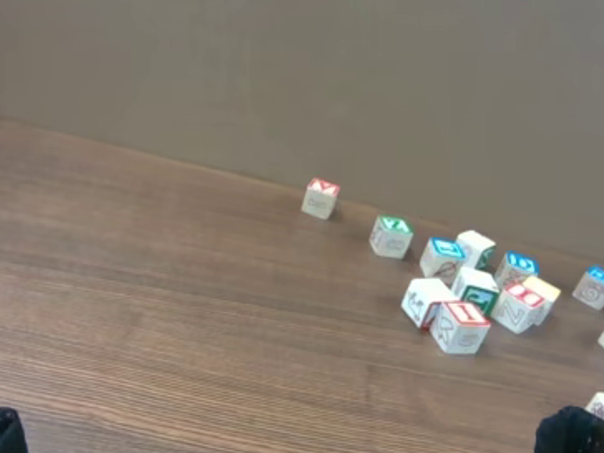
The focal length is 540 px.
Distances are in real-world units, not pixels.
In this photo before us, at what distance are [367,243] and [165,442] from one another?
12.59 inches

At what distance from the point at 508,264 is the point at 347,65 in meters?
0.261

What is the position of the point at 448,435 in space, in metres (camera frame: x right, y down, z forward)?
(0.095, 0.135, 0.345)

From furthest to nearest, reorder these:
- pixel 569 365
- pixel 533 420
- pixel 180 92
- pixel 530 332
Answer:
pixel 180 92 > pixel 530 332 > pixel 569 365 > pixel 533 420

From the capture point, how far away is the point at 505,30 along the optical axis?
55.3cm

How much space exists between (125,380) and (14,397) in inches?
2.36

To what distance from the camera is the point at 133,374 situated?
32.5cm

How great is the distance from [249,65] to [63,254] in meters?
0.281

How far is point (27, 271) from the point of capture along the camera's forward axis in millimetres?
385

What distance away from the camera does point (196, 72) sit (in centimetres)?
57.7

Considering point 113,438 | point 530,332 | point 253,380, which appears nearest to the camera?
point 113,438

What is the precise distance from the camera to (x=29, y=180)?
19.69 inches

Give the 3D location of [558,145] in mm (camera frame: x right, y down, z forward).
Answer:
(286, -90, 607)

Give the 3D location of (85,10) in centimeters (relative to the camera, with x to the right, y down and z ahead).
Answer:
(-22.1, -22.0, 55.1)

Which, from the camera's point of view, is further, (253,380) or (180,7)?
(180,7)

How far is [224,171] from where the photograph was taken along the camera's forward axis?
24.55 inches

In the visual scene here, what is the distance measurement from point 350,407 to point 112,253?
0.739 feet

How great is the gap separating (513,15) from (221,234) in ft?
1.190

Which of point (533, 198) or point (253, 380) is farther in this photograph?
point (533, 198)

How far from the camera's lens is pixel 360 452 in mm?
315

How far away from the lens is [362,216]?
0.611 m

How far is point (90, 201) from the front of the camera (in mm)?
491

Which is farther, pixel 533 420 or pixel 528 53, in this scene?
pixel 528 53
